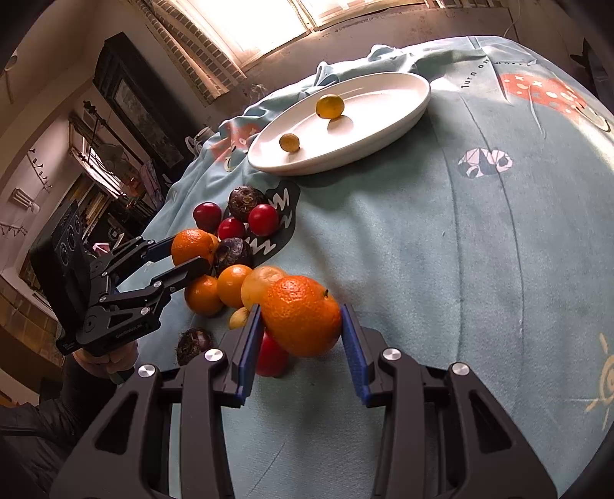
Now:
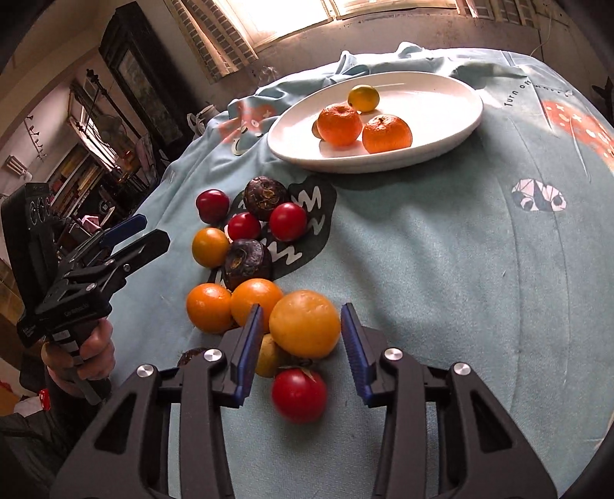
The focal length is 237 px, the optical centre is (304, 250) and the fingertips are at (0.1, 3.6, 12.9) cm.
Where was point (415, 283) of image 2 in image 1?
[356, 252]
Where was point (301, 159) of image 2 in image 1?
[273, 167]
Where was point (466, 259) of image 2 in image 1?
[405, 226]
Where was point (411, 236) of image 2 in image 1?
[355, 215]
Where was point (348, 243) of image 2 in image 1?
[306, 228]
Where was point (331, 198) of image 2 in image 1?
[296, 196]
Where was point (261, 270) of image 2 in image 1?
[240, 259]
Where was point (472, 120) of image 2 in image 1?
[416, 107]
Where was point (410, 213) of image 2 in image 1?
[356, 197]
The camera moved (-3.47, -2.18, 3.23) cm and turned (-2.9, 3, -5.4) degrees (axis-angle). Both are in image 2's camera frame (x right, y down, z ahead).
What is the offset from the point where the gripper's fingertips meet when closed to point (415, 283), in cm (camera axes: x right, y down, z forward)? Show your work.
Match in image 1: (356, 252)
Lens distortion: too large to triangulate
Depth ≈ 11.9 cm
Right of the camera ≈ 6.1 cm
Down from the camera ≈ 1.8 cm
Offset = (right, down, depth) - fingertips = (6.1, 1.8, 11.9) - (0.1, 3.6, 12.9) = (6.0, -1.8, -1.0) cm
Would the fingertips close on that exact spot? no
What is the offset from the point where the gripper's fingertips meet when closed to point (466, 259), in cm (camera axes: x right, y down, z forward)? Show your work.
Match in image 1: (405, 226)
Lens distortion: too large to triangulate
Depth ≈ 11.4 cm
Right of the camera ≈ 9.5 cm
Down from the camera ≈ 0.5 cm
Offset = (right, down, depth) - fingertips = (9.5, 0.5, 11.4) - (0.1, 3.6, 12.9) = (9.4, -3.1, -1.5) cm
Would the fingertips close on that exact spot? no
